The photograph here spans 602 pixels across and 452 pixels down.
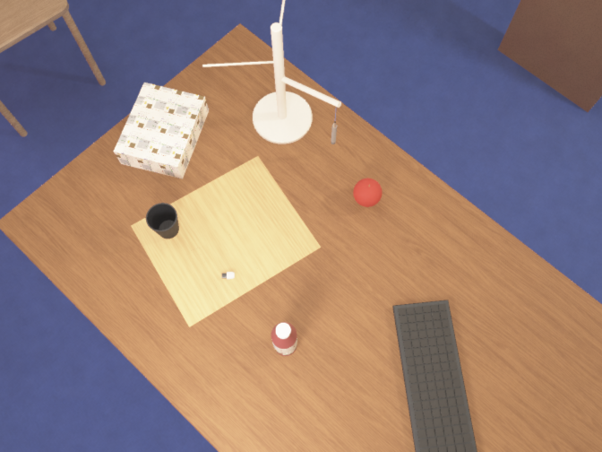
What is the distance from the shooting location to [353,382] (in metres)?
1.301

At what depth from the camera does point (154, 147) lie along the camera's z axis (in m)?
1.450

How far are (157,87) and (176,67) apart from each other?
112.7cm

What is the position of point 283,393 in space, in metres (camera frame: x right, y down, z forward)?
(-0.038, 0.366, 1.294)

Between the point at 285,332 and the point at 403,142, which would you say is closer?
the point at 285,332

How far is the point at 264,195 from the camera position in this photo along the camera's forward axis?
4.830ft

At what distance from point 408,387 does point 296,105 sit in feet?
2.510

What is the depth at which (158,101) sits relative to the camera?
4.916 feet

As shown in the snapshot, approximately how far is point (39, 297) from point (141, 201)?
97.9 cm

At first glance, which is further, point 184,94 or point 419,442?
point 184,94

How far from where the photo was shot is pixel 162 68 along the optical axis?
101.40 inches

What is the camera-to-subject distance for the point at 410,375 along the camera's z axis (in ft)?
4.237

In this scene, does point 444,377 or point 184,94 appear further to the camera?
point 184,94

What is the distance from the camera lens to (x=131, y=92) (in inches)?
99.61

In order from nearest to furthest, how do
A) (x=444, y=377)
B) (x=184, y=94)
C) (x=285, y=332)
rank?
1. (x=285, y=332)
2. (x=444, y=377)
3. (x=184, y=94)

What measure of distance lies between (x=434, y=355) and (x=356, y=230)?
13.69 inches

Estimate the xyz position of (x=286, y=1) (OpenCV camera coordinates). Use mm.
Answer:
(-67, -1030, 2712)

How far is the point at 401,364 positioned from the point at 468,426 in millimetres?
188

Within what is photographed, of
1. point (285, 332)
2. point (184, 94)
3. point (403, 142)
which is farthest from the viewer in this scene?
point (403, 142)

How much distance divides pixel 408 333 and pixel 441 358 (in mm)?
91

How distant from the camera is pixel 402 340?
1.320 metres

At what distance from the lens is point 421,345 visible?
1.312m

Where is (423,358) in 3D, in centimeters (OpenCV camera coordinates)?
(27.2, 29.4, 130.2)
